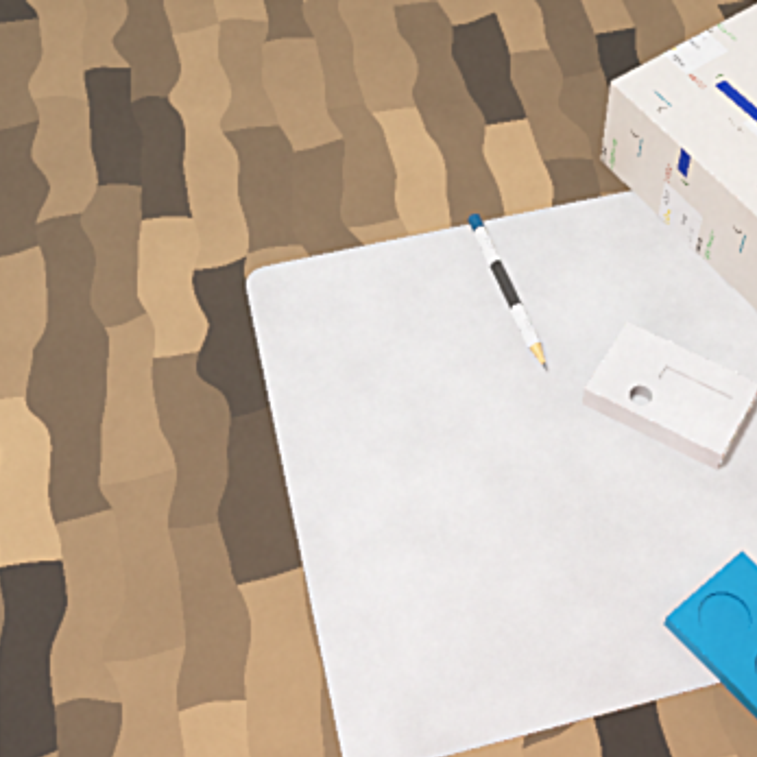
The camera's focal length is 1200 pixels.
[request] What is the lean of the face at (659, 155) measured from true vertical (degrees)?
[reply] 0
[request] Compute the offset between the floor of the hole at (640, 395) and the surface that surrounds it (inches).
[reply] 0.4
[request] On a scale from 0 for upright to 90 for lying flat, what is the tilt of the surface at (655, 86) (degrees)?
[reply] 90
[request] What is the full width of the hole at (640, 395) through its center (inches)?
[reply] 0.5
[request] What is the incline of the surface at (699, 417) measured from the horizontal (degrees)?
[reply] 0
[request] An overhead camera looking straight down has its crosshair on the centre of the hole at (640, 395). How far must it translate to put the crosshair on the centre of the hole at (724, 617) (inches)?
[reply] 5.4
